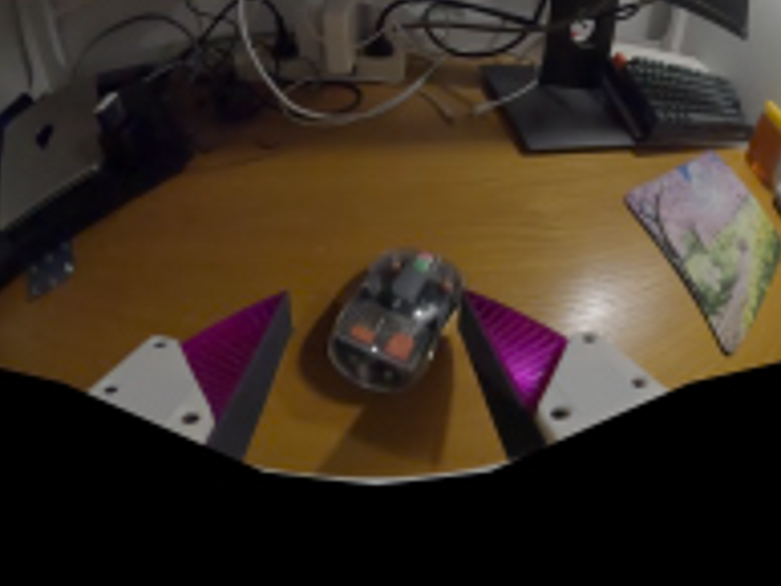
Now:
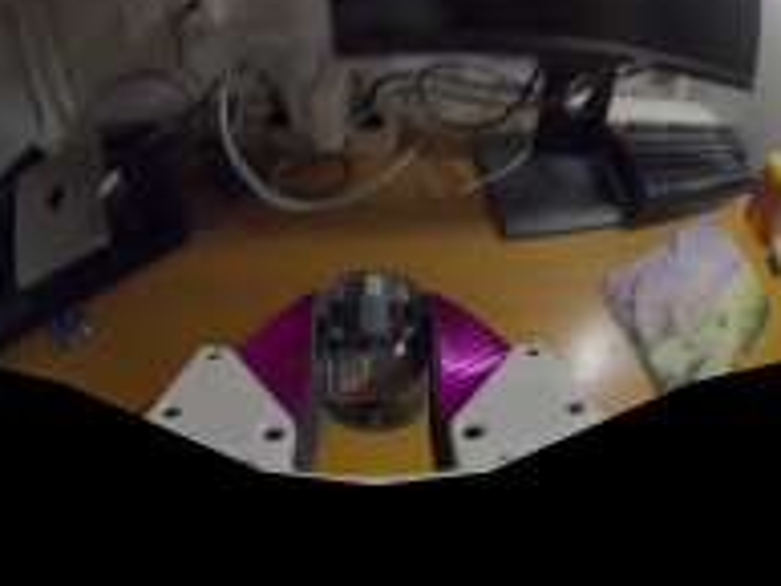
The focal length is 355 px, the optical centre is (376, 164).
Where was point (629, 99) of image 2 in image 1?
[628, 45]
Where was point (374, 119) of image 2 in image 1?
[384, 42]
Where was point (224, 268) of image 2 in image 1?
[229, 187]
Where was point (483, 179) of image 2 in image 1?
[495, 102]
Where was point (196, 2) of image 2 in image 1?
out of view
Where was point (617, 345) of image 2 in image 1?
[652, 256]
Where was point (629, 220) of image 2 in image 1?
[640, 145]
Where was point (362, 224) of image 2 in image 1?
[377, 139]
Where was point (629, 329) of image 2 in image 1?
[660, 240]
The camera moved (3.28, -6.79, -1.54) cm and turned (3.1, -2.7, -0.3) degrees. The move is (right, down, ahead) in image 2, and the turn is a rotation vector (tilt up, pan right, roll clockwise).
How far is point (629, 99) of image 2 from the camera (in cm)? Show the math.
Same point in image 1: (628, 45)
Lens distortion: too large to triangulate
Depth by eye ≈ 47.3 cm
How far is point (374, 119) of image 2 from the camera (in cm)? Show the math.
Same point in image 1: (384, 42)
Lens distortion: small
With the camera's turn undone = (384, 42) rotated by (-3.1, 2.7, 0.3) degrees = (401, 63)
Shift in y = 63 - 119 = -56 px
Pixels from centre = 63 - 164 = -101 px
Depth = (focal length * move down - pixels from centre * move ahead) / shift = (355 * (-6.79) - (-101) * (-1.54)) / (-56) = (-2410.45 - 155.54) / (-56) = -2565.99 / (-56) = 45.8 cm
